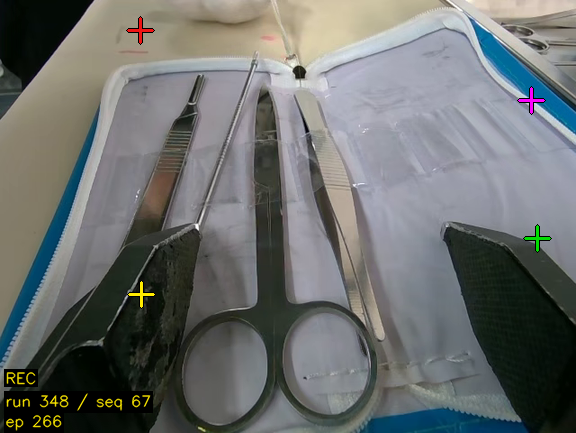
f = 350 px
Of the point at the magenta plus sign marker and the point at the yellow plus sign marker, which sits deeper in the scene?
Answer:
point at the magenta plus sign marker
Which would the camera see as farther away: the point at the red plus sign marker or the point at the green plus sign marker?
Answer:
point at the red plus sign marker
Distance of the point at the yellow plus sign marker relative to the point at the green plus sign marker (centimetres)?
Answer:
10.0
